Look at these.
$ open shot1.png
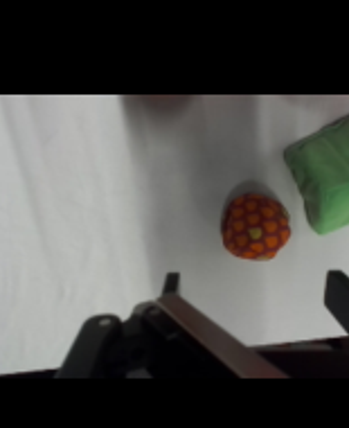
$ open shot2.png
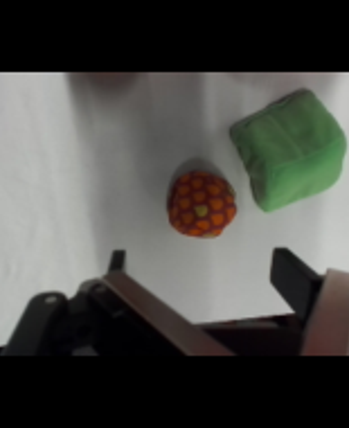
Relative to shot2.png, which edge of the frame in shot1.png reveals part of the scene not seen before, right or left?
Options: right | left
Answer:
left
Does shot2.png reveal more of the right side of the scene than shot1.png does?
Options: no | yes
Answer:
yes
